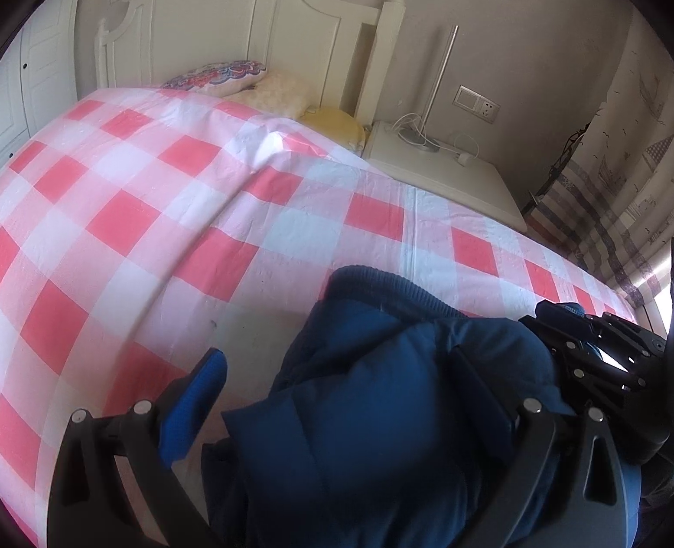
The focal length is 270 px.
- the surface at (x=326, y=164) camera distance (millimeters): 297
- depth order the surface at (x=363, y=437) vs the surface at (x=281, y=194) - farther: surface at (x=281, y=194)
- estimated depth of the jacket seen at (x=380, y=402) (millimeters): 88
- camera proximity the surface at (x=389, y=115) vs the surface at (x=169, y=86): surface at (x=169, y=86)
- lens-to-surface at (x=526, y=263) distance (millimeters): 274
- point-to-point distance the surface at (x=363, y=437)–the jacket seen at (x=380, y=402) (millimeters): 15
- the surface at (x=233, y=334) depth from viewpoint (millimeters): 154
